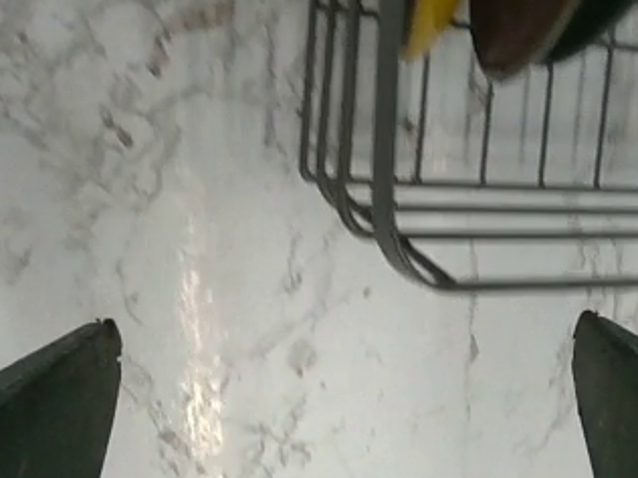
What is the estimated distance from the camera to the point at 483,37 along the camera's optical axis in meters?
0.26

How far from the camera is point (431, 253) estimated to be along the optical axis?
335 millimetres

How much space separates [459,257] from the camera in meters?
0.34

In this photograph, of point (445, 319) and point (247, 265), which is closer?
point (247, 265)

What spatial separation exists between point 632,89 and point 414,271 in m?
0.22

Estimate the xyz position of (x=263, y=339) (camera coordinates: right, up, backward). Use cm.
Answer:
(-2.1, -3.9, -31.0)

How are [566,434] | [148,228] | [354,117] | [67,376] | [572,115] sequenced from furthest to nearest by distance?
[566,434] → [572,115] → [354,117] → [148,228] → [67,376]

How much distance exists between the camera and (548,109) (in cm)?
34.7

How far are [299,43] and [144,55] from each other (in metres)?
0.06

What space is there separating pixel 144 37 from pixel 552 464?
0.902ft

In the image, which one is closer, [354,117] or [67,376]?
[67,376]

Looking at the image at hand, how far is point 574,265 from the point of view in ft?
1.22

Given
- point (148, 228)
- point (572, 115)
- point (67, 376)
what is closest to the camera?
point (67, 376)

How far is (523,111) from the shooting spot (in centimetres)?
34.3

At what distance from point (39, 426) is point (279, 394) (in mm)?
208

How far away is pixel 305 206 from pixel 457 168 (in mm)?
71

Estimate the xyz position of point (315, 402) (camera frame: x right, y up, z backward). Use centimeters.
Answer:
(-0.1, -6.7, -32.4)

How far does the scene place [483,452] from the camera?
36.5 centimetres

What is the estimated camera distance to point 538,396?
1.227 feet

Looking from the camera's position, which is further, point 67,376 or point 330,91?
point 330,91

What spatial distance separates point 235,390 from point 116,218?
0.267 feet

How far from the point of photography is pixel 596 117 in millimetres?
361

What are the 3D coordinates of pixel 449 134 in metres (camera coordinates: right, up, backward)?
(0.055, 0.044, -0.329)
